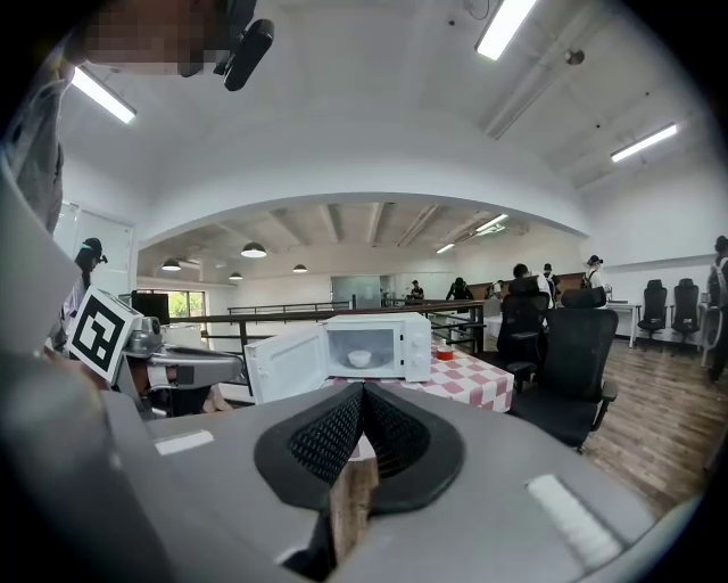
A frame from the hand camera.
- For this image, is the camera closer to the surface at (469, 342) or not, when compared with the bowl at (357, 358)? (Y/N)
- N.
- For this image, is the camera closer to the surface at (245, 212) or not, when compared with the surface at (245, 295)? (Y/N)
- Y.
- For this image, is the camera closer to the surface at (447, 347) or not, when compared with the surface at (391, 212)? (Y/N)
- Y.
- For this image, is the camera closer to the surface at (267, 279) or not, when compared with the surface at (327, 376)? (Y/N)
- N.
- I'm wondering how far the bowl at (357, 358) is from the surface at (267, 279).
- Around 5.70 m.
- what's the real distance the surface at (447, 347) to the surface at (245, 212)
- ~2.30 m
